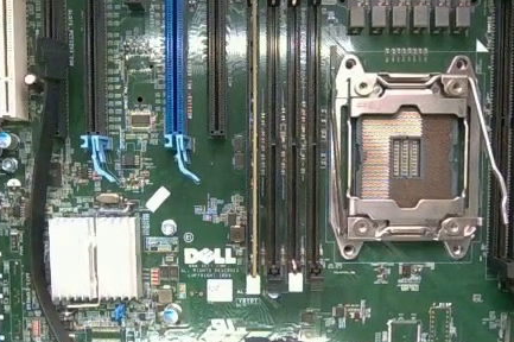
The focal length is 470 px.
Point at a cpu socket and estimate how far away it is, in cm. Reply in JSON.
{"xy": [406, 137], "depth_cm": 23.5}
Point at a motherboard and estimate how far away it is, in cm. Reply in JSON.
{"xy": [309, 153], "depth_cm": 23.7}
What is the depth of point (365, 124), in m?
0.23
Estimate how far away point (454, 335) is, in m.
0.24
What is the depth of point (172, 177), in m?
0.24
